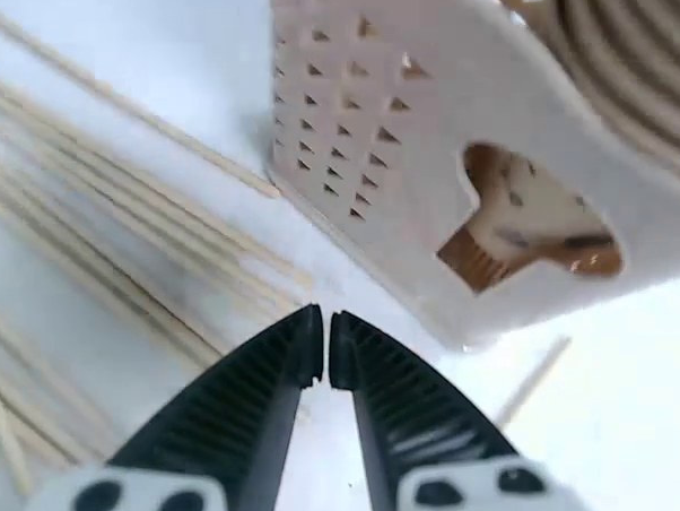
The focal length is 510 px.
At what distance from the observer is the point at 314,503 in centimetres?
20.9

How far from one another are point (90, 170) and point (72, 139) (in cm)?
1.9

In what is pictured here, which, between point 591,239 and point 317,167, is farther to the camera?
point 317,167

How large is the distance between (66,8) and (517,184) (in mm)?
267

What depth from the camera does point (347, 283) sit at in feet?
0.794

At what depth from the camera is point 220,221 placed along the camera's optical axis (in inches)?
9.68

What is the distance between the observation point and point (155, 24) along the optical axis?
0.924ft

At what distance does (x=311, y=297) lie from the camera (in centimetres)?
23.8

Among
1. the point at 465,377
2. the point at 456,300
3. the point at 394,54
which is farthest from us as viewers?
the point at 465,377

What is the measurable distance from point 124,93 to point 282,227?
0.354 feet

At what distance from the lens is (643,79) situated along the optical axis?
0.086 m

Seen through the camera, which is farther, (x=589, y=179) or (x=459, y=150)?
(x=459, y=150)

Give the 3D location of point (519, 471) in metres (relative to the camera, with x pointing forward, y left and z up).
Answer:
(0.078, -0.028, -0.034)

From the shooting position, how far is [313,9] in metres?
0.138

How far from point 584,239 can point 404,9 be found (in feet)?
0.234

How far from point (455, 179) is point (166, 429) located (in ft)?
0.324

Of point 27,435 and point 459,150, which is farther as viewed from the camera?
point 27,435

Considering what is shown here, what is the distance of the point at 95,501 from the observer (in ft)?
0.239

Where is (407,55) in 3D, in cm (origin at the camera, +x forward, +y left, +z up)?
(12.4, -1.6, 4.8)

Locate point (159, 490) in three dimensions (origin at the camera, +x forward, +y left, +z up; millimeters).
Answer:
(74, 26, -34)

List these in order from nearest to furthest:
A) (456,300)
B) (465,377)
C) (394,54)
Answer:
(394,54)
(456,300)
(465,377)

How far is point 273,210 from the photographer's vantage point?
252 millimetres

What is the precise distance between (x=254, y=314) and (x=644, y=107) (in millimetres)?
179
